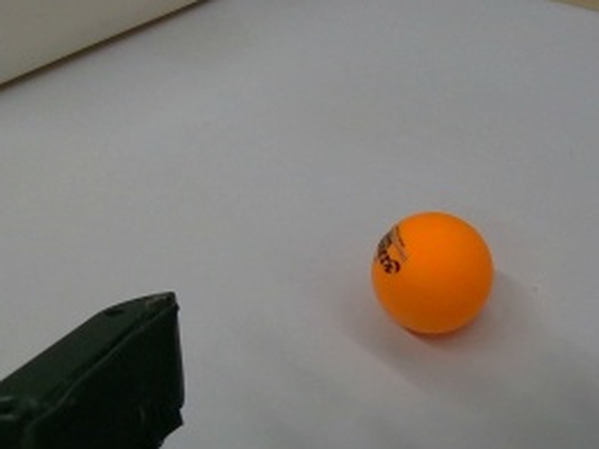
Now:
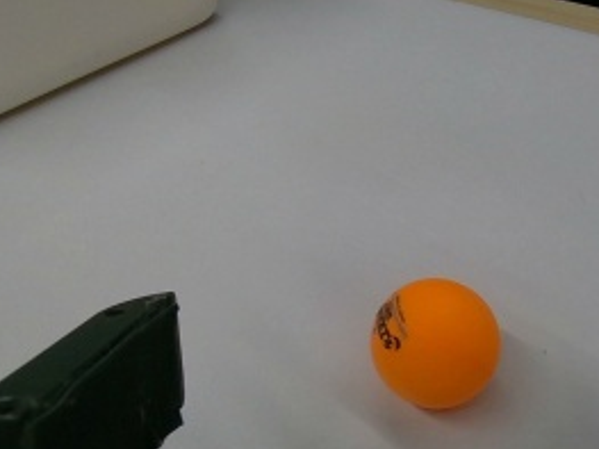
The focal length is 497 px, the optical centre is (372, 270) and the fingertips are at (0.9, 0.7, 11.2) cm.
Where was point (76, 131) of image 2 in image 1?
[84, 96]
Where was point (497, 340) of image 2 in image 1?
[490, 270]
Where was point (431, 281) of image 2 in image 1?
[430, 214]
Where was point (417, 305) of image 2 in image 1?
[416, 234]
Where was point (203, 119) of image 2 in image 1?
[208, 86]
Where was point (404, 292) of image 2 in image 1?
[404, 223]
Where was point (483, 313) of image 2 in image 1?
[478, 244]
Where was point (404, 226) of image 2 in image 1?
[403, 180]
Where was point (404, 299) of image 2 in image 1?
[404, 229]
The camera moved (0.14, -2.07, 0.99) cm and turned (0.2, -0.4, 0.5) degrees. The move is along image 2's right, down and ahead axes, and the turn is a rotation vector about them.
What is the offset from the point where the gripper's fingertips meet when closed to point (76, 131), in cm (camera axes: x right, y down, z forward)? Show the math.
In image 1: (84, 96)
Lens distortion: small
Corrected for the turn = (84, 96) rotated by (-0.2, 0.4, -0.5) degrees = (87, 101)
Parallax in y = 101 - 131 = -30 px
Pixels from centre = 101 - 270 = -169 px
Depth = (focal length · move down - pixels from centre · move ahead) / parallax = (497 · (-2.07) - (-169) · 0.99) / (-30) = (-1028.79 - (-167.31)) / (-30) = -861.48 / (-30) = 28.7 cm
Right of the camera ≈ -17.3 cm
Down from the camera ≈ -8.2 cm
From the fingertips = (right, down, depth) - fingertips = (-17.3, -8.2, 28.7) - (0.9, 0.7, 11.2) = (-18.2, -8.9, 17.5) cm
Would closing now pinch that exact spot? no
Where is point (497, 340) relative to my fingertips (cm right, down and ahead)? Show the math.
In image 1: (490, 270)
Lens distortion: small
Corrected for the turn = (490, 270) rotated by (-0.2, 0.4, -0.5) degrees = (494, 271)
Parallax in y = 271 - 340 = -69 px
Pixels from centre = 271 - 270 = 1 px
Depth = (focal length · move down - pixels from centre · move ahead) / parallax = (497 · (-2.07) - 1 · 0.99) / (-69) = (-1028.79 - 0.99) / (-69) = -1029.78 / (-69) = 14.9 cm
Right of the camera = (x - centre x) · depth / focal length = (497 - 372) · 14.9 / 497 = 3.7 cm
Down from the camera = (y - centre y) · depth / focal length = (340 - 270) · 14.9 / 497 = 2.1 cm
From the fingertips = (right, down, depth) - fingertips = (3.7, 2.1, 14.9) - (0.9, 0.7, 11.2) = (2.8, 1.4, 3.7) cm
Would closing now pinch that exact spot? no
